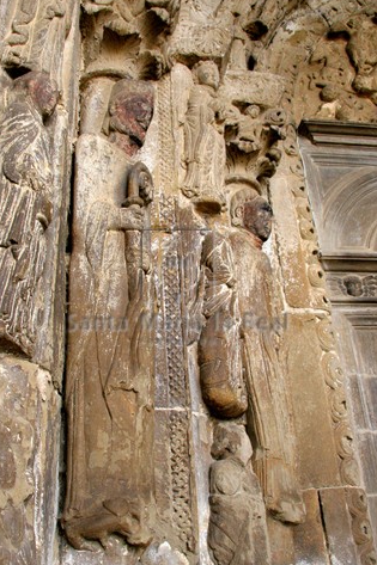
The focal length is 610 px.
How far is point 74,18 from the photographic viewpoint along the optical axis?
3.57 meters

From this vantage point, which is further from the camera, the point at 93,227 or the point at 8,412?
the point at 93,227

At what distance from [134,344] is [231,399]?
67 cm

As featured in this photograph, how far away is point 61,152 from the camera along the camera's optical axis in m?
3.06

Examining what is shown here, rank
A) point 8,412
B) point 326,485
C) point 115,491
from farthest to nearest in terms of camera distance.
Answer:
1. point 326,485
2. point 115,491
3. point 8,412

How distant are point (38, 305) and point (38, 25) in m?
1.58

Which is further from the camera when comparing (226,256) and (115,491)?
(226,256)

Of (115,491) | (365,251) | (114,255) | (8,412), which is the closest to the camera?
(8,412)

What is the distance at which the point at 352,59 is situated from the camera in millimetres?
5964

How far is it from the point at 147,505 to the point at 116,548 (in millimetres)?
220

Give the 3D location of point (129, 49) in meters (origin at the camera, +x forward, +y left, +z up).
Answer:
(3.97, 0.38, 1.52)

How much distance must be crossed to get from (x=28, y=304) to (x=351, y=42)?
4844 millimetres

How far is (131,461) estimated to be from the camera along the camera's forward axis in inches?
106

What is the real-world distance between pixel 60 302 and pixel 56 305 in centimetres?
6

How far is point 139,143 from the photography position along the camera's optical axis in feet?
12.2

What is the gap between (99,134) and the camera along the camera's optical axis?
3.64m

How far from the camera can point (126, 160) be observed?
11.7 feet

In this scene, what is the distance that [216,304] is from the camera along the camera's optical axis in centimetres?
353

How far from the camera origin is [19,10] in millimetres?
3145

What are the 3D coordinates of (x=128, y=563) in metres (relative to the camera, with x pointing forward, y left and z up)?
(2.59, 0.26, -1.21)

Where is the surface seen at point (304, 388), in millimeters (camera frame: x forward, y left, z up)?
(4100, -786, -721)

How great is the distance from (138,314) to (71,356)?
0.39 metres

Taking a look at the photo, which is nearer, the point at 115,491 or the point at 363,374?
the point at 115,491
